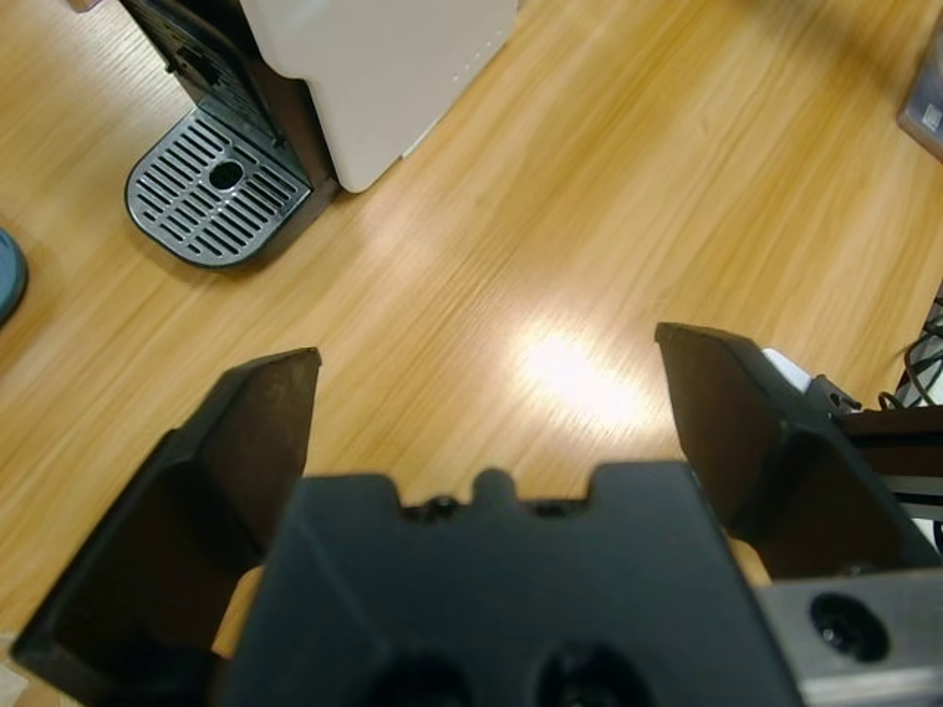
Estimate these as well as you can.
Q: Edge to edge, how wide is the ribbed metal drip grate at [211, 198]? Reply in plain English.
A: The width across the ribbed metal drip grate at [211, 198] works out to 81 millimeters.
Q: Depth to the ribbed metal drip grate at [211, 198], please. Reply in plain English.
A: Measured from the camera, the ribbed metal drip grate at [211, 198] is 241 millimeters away.
